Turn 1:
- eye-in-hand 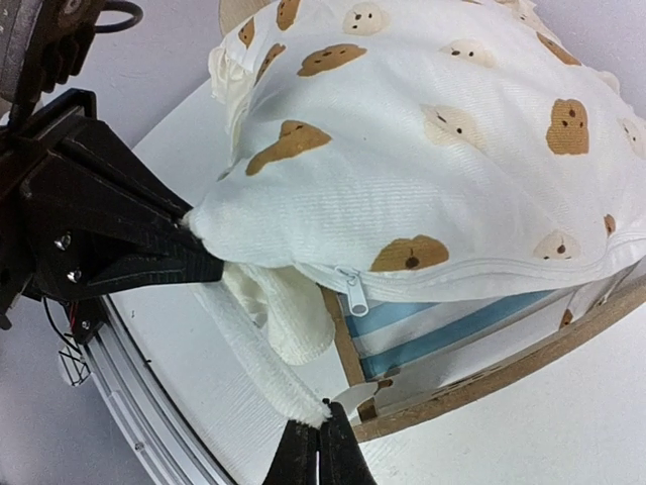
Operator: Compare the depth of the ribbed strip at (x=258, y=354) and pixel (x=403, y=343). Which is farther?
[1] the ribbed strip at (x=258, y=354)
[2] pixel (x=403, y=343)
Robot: [2]
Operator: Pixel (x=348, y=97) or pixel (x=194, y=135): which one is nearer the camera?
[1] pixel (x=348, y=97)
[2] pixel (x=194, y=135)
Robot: [1]
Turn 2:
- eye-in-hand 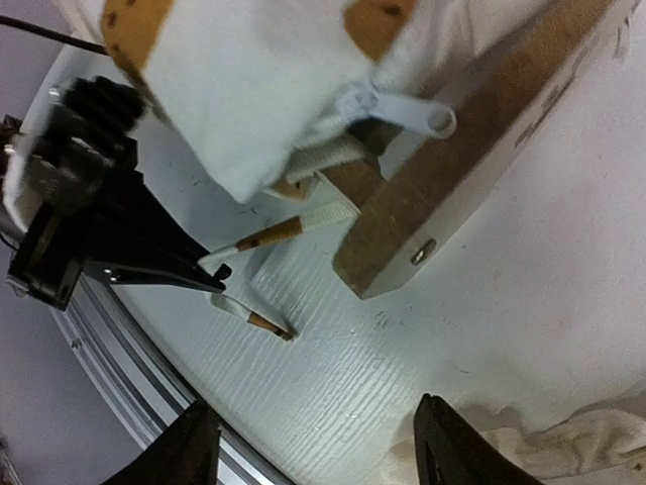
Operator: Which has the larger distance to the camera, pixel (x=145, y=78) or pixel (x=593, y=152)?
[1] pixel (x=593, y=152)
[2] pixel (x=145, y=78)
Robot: [1]
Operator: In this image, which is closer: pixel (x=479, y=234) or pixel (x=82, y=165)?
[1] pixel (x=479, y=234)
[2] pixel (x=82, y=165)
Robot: [2]
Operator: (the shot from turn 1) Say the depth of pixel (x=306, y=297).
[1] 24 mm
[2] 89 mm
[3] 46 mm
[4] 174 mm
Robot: [4]
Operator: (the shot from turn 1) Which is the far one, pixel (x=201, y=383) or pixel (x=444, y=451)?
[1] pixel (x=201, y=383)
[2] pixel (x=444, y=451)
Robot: [1]
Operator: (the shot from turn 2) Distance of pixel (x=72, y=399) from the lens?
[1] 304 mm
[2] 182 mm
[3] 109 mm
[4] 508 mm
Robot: [1]
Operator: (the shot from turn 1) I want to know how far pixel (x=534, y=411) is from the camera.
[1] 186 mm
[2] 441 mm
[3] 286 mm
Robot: [3]
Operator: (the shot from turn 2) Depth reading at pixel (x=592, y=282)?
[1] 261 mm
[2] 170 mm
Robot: [2]
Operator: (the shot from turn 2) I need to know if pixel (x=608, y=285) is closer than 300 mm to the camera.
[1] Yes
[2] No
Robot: [1]
